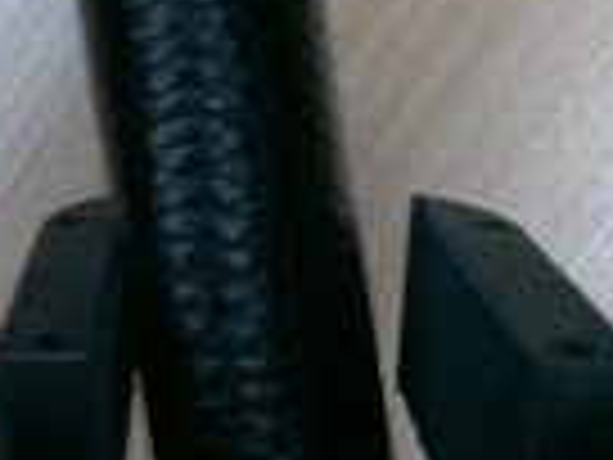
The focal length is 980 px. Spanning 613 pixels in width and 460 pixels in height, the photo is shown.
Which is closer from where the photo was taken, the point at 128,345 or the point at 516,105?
the point at 128,345

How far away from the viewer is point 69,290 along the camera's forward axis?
0.09 metres

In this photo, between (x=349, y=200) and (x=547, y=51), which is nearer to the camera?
(x=349, y=200)

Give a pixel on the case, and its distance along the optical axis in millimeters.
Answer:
(214, 20), 90 millimeters

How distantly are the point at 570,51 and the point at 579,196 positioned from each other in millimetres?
24

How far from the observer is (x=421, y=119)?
0.17 m

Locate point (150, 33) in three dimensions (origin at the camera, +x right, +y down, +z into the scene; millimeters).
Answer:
(-15, -18, 90)

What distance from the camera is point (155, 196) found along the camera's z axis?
90mm

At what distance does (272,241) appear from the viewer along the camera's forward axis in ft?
0.29

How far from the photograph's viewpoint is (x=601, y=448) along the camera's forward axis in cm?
7.9

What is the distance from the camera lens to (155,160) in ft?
0.30

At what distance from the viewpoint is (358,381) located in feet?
0.30

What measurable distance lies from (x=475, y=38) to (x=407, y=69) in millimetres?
12

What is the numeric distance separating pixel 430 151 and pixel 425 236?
69mm

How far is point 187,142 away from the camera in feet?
0.29

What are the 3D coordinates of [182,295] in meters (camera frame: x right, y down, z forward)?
(-0.012, 0.006, 0.089)

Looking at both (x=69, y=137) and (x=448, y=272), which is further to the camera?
(x=69, y=137)

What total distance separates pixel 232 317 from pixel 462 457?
0.081ft
